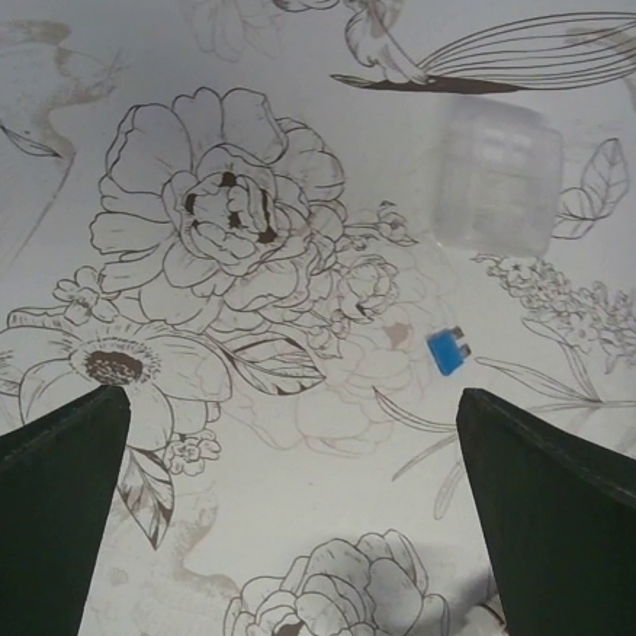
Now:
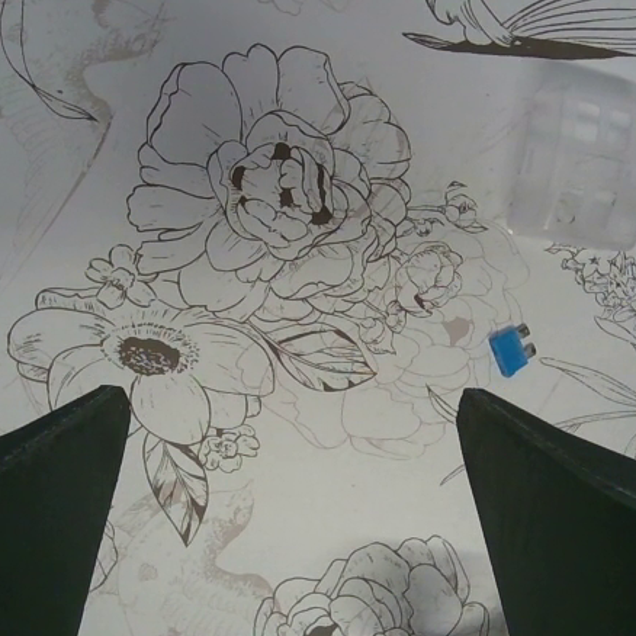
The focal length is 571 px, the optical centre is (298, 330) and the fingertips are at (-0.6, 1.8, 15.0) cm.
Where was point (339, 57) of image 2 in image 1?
[275, 96]
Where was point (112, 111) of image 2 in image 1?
[75, 148]
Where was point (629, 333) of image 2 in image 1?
[554, 332]
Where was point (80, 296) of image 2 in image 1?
[49, 315]
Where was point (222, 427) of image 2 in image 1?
[185, 432]
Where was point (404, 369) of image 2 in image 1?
[351, 372]
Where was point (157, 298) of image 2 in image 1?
[120, 314]
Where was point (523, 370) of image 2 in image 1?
[460, 369]
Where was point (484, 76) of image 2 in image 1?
[403, 109]
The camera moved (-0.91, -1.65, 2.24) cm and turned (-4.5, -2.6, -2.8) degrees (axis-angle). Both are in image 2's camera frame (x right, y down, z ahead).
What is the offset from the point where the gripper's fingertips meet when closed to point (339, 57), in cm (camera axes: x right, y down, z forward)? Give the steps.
In image 1: (275, 96)
Lens distortion: small
Corrected for the turn = (275, 96) rotated by (4.5, 2.6, 2.8) degrees = (314, 42)
Shift in x = 314 - 339 = -25 px
Pixels from centre = 314 - 298 = 16 px
Depth = (focal length * move right - pixels from centre * move ahead) / shift = (571 * (-0.91) - 16 * 2.24) / (-25) = (-519.61 - 35.84) / (-25) = -555.45 / (-25) = 22.2 cm
Right of the camera = (x - centre x) * depth / focal length = (339 - 298) * 22.2 / 571 = 1.6 cm
Down from the camera = (y - centre y) * depth / focal length = (57 - 330) * 22.2 / 571 = -10.6 cm
From the fingertips = (right, down, depth) - fingertips = (1.6, -10.6, 22.2) - (-0.6, 1.8, 15.0) = (2.2, -12.4, 7.2) cm
Is that point where the fingertips would close? no
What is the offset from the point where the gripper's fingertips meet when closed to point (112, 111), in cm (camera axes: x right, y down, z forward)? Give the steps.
In image 1: (75, 148)
Lens distortion: small
Corrected for the turn = (75, 148) rotated by (4.5, 2.6, 2.8) degrees = (109, 90)
Shift in y = 90 - 111 = -21 px
Pixels from centre = 90 - 330 = -240 px
Depth = (focal length * move down - pixels from centre * move ahead) / shift = (571 * (-1.65) - (-240) * 2.24) / (-21) = (-942.15 - (-537.6)) / (-21) = -404.55 / (-21) = 19.3 cm
Right of the camera = (x - centre x) * depth / focal length = (112 - 298) * 19.3 / 571 = -6.3 cm
Down from the camera = (y - centre y) * depth / focal length = (111 - 330) * 19.3 / 571 = -7.4 cm
From the fingertips = (right, down, depth) - fingertips = (-6.3, -7.4, 19.3) - (-0.6, 1.8, 15.0) = (-5.7, -9.2, 4.3) cm
Is that point where the fingertips would close? no
